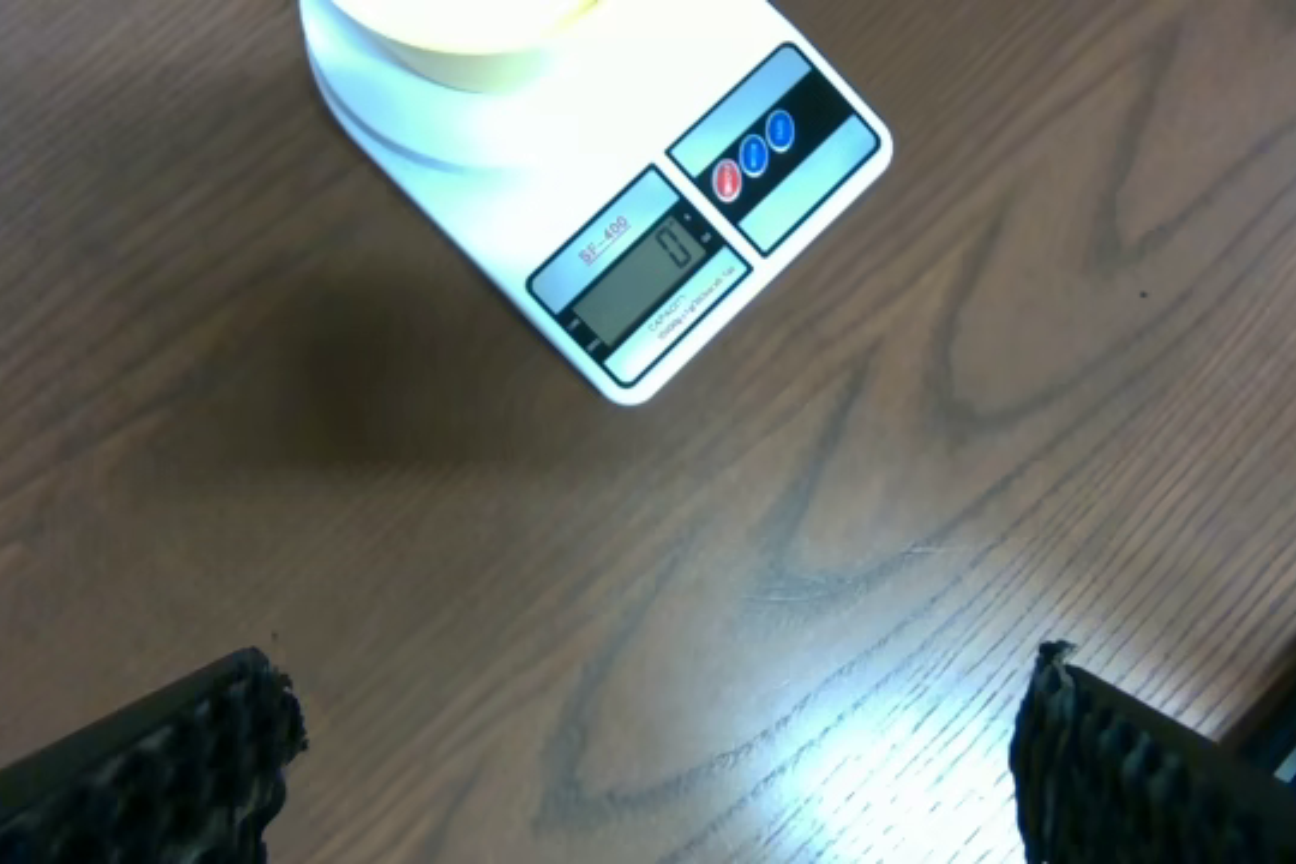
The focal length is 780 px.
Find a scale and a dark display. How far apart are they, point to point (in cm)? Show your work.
Scale: at (637, 181), depth ≈ 29.0 cm
Dark display: at (668, 253), depth ≈ 29.1 cm
Gap across the image ≈ 2.9 cm
Depth gap = 29.1 - 29.0 = 0.1 cm
Straight-line distance = √(gap across the image² + depth gap²) = √(2.9² + 0.1²) = 2.9 cm
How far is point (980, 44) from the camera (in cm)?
32.3
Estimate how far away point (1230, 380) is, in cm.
30.8
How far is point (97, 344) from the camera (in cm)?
30.1
